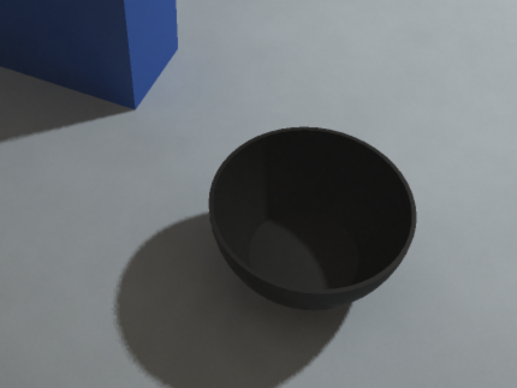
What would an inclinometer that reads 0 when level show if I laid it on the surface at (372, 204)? 63 deg.
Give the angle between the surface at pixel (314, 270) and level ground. 0 deg.
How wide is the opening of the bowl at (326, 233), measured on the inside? 8 centimeters.
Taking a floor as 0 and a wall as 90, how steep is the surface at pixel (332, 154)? 75 deg.
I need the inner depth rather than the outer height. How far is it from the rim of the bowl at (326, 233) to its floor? 4 centimeters.
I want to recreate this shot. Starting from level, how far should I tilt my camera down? 52 deg.
